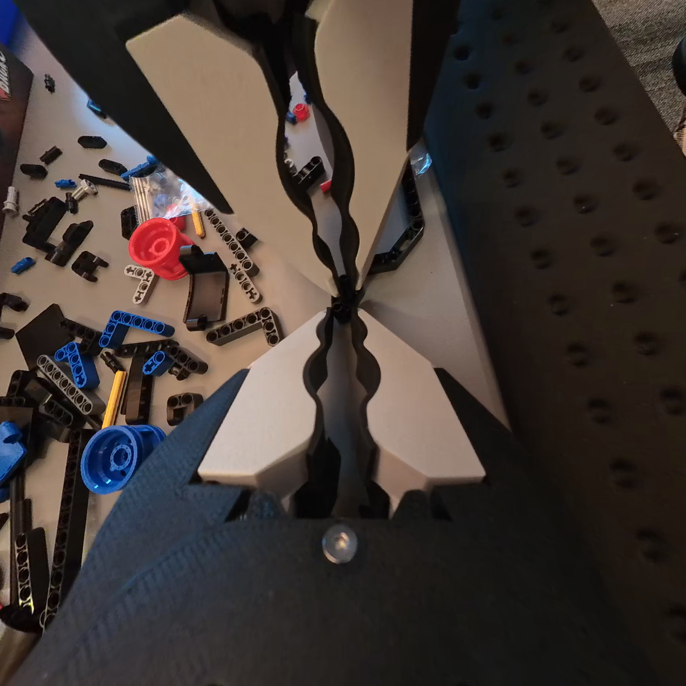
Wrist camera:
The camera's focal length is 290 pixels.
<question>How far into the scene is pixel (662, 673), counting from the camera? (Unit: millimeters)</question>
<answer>About 88 mm.</answer>
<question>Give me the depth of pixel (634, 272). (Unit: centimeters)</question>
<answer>About 11.6 cm.</answer>
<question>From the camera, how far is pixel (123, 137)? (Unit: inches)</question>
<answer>About 8.7 in.</answer>
